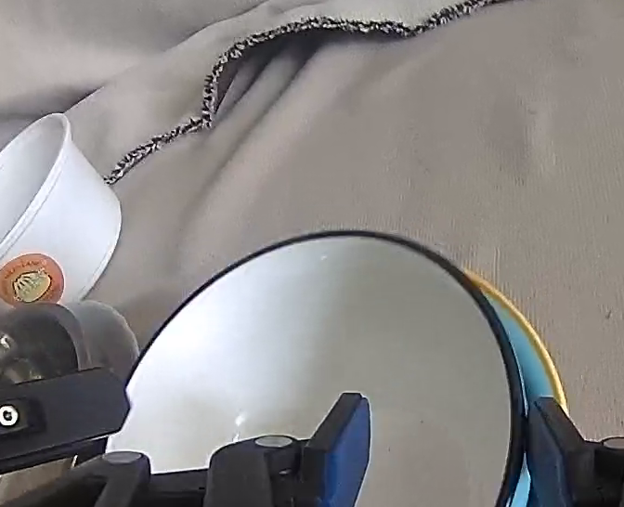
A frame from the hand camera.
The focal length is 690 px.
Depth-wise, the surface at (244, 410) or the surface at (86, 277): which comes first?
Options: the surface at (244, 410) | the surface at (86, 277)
the surface at (244, 410)
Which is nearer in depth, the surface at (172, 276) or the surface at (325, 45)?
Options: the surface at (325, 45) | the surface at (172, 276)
the surface at (172, 276)
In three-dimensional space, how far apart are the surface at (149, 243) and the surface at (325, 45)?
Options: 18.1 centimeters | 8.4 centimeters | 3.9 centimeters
18.1 centimeters
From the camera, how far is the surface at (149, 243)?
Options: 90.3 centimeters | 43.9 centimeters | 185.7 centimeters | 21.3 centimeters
43.9 centimeters
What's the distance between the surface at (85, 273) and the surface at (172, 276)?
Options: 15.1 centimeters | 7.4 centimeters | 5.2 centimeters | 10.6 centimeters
7.4 centimeters
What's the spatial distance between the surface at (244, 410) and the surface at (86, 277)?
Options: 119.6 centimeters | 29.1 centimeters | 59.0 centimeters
29.1 centimeters
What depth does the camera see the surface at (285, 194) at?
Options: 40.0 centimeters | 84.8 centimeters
40.0 centimeters
